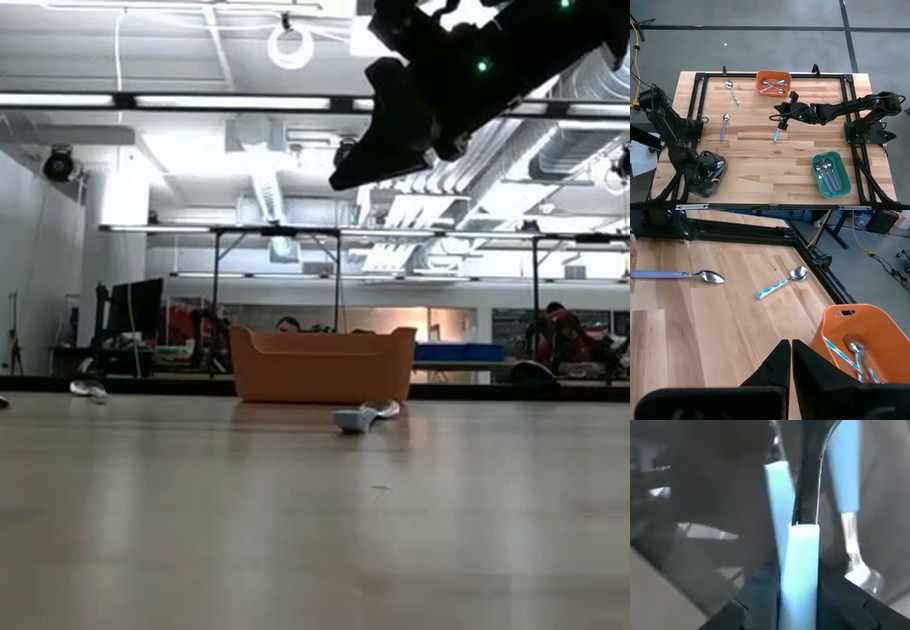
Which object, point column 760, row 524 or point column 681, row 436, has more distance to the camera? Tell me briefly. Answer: Probably point column 760, row 524.
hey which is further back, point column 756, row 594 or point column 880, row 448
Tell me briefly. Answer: I'd go with point column 880, row 448.
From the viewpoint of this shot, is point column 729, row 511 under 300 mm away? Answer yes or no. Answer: yes
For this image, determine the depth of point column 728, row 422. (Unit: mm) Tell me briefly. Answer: Maybe 110 mm.
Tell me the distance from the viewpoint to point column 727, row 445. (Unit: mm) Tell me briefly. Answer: Looks like 113 mm.
